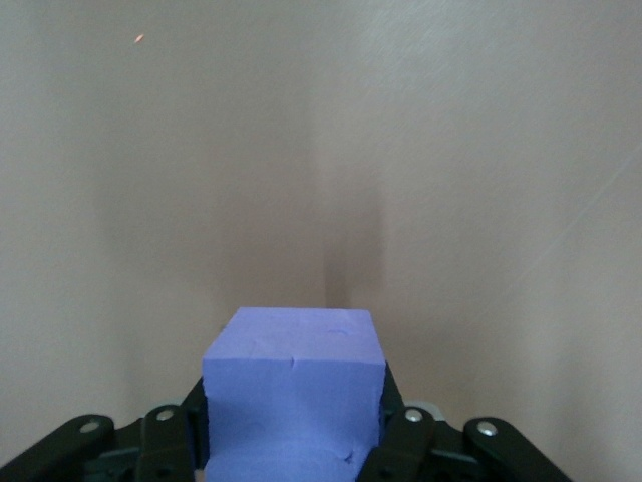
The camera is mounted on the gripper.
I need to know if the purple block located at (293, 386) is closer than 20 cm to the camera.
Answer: Yes.
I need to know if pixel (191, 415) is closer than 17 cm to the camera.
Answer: Yes.
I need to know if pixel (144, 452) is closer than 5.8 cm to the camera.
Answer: No.
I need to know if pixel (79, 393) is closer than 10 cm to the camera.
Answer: No.
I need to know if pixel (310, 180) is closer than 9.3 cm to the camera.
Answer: No.
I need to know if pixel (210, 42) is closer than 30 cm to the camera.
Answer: Yes.
